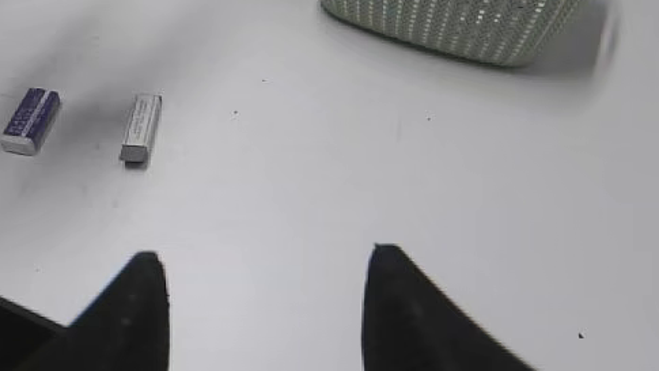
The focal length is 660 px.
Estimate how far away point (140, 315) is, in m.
0.096
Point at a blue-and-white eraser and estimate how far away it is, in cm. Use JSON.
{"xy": [26, 131], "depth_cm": 41.5}
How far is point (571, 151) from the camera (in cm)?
43.0
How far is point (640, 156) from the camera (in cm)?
42.8
